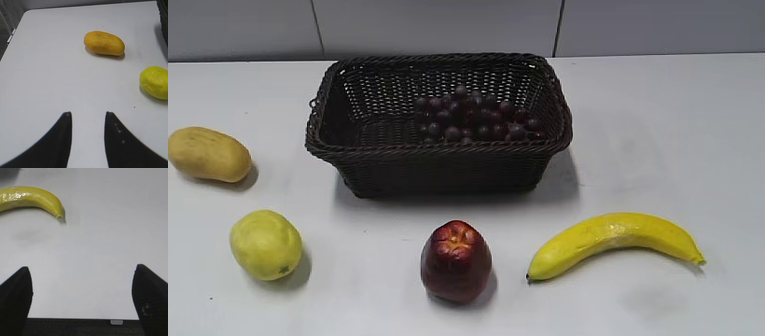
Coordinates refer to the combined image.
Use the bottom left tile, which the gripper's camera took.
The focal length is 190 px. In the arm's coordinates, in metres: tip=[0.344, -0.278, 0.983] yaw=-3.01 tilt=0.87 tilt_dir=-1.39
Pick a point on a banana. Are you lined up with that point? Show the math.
Banana: pixel (13, 201)
Going straight down, the gripper lands at: (89, 312)
Error right in the picture ≈ -0.132 m
Error up in the picture ≈ 0.189 m
Picture right, in the arm's axes = (cos(yaw), sin(yaw)) = (cos(-3.01), sin(-3.01)) = (-0.991, -0.131)
Picture up, in the arm's axes = (-sin(yaw), cos(yaw)) = (0.131, -0.991)
Move = error right · picture right + error up · picture up = -0.132 · (-0.991, -0.131) + 0.189 · (0.131, -0.991) = (0.156, -0.170) m
Goal = tip + move = (0.344, -0.278) + (0.156, -0.170) = (0.500, -0.448) m
Distance to move = √(0.156² + (-0.170)²) = 0.231 m
Lined up (within 0.02 m)? 0.231 ≥ 0.02, so no
